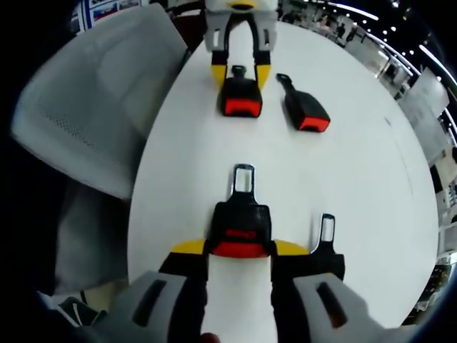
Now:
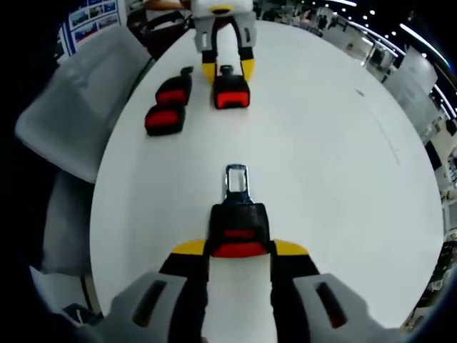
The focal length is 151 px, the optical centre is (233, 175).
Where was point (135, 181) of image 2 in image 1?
[200, 208]
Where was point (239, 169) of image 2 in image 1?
moved
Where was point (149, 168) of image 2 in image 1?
[220, 193]
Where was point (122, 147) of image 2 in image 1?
[170, 156]
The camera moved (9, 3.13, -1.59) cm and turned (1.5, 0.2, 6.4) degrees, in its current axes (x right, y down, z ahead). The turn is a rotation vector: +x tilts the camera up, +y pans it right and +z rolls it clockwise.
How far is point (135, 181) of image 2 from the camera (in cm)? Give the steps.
Match in image 1: (200, 208)
Lens distortion: too large to triangulate
Estimated depth ~ 15.5 cm
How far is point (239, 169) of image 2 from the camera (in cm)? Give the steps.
Match in image 1: it moved, so can't triangulate
Estimated depth ~ 16.3 cm
